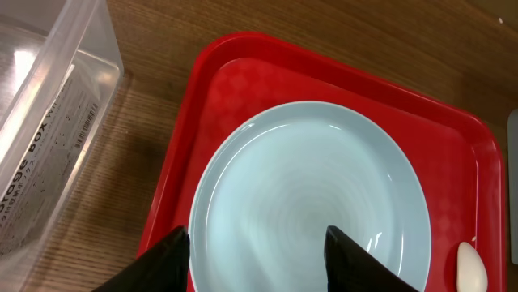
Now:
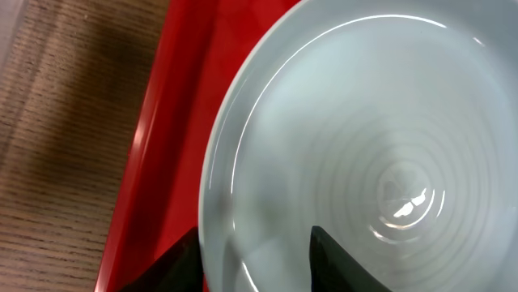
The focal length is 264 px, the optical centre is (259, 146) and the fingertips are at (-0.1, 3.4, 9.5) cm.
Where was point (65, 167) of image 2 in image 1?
[109, 216]
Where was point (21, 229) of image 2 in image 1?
[81, 255]
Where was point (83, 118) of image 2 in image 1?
[122, 187]
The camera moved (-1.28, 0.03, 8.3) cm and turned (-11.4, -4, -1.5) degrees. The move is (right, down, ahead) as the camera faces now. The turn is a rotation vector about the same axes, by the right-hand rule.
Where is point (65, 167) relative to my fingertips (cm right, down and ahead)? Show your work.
Match in image 1: (109, 216)
Lens distortion: small
With the camera's turn undone = (109, 216) rotated by (11.4, 4, 1.5) degrees = (135, 157)
Shift in x = 135 - 65 = 70 px
Pixels from centre = 135 - 259 = -124 px
Depth = (focal length * move right - pixels from centre * move ahead) / shift = (264 * (-1.28) - (-124) * 8.3) / 70 = (-337.92 - (-1029.2)) / 70 = 691.28 / 70 = 9.9 cm
Right of the camera = (x - centre x) * depth / focal length = (65 - 259) * 9.9 / 264 = -7.3 cm
Down from the camera = (y - centre y) * depth / focal length = (167 - 146) * 9.9 / 264 = 0.8 cm
From the fingertips = (right, down, depth) - fingertips = (-7.3, 0.8, 9.9) - (-0.1, 3.4, 9.5) = (-7.2, -2.6, 0.4) cm
Would the fingertips close on that exact spot? no
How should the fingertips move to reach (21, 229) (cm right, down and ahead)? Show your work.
Match in image 1: (81, 255)
Lens distortion: small
With the camera's turn undone = (81, 255) rotated by (11.4, 4, 1.5) degrees = (114, 190)
Shift in x = 114 - 21 = 93 px
Pixels from centre = 114 - 259 = -145 px
Depth = (focal length * move right - pixels from centre * move ahead) / shift = (264 * (-1.28) - (-145) * 8.3) / 93 = (-337.92 - (-1203.5)) / 93 = 865.58 / 93 = 9.3 cm
Right of the camera ≈ -8.5 cm
Down from the camera ≈ 3.0 cm
From the fingertips = (right, down, depth) - fingertips = (-8.5, 3.0, 9.3) - (-0.1, 3.4, 9.5) = (-8.4, -0.4, -0.2) cm
Would the fingertips close on that exact spot? no
